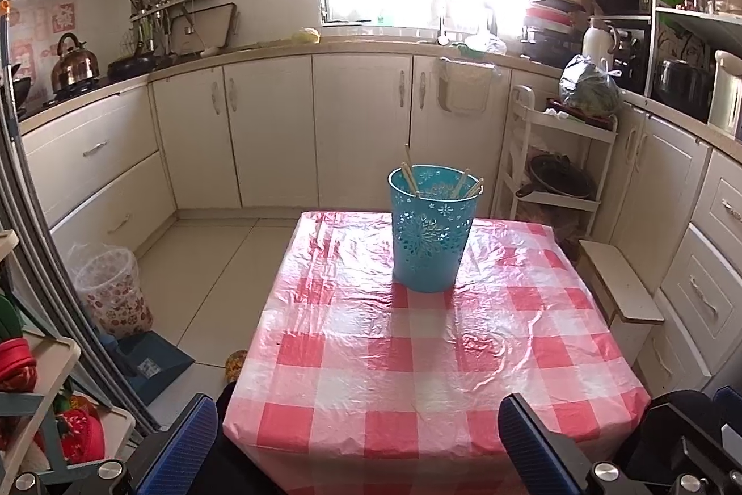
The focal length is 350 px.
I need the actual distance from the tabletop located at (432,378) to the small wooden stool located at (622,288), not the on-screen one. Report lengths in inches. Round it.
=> 31 in.
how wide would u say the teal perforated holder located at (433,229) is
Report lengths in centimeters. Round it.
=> 11 cm.
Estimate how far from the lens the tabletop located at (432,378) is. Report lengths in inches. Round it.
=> 16 in.
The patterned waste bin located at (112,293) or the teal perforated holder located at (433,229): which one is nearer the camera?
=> The teal perforated holder.
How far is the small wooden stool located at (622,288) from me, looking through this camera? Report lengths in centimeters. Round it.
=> 79 cm.
